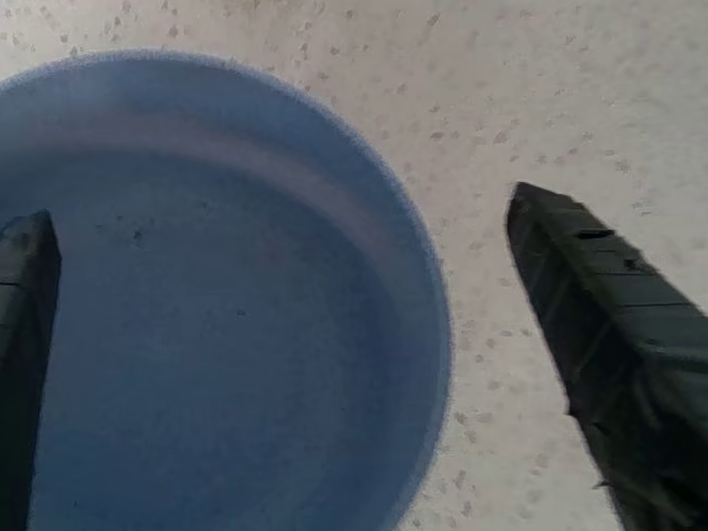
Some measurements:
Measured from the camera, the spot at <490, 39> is twenty-three centimetres away.
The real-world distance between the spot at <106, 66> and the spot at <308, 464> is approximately ten centimetres.
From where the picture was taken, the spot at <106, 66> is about fourteen centimetres away.
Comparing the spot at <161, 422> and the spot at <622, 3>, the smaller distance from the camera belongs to the spot at <161, 422>.
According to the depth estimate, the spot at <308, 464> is seventeen centimetres from the camera.
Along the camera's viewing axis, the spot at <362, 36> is twenty-two centimetres out.
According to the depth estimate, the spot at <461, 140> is twenty-two centimetres from the camera.
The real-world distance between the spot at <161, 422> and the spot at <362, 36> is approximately thirteen centimetres.
